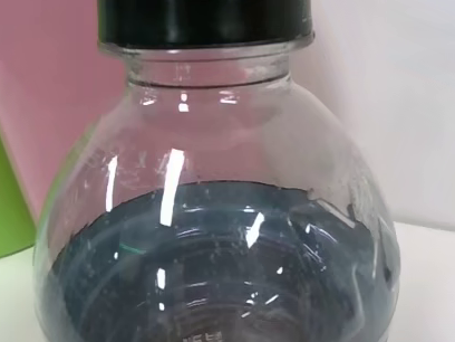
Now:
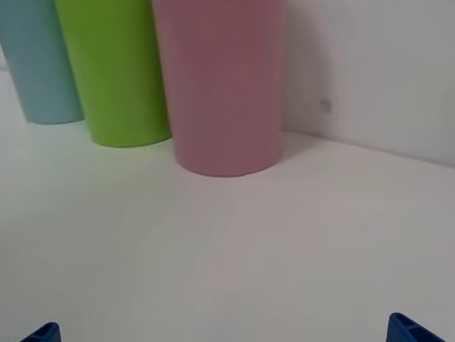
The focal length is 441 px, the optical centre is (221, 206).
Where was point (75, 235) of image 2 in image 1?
out of view
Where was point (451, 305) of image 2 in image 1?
out of view
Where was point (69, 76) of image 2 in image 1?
out of view
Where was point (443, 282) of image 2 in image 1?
out of view
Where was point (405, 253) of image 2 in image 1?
out of view
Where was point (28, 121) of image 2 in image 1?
out of view
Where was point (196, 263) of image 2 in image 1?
out of view
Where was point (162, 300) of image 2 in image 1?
out of view
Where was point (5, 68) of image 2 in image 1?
out of view
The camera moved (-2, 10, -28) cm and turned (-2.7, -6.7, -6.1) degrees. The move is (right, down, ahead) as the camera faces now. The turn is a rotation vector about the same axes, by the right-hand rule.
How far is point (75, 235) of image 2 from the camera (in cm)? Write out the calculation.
In image 1: out of view, so can't triangulate
Estimated depth ~ 45.9 cm
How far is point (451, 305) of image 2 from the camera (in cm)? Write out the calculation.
In image 1: out of view, so can't triangulate
Estimated depth ~ 34.9 cm
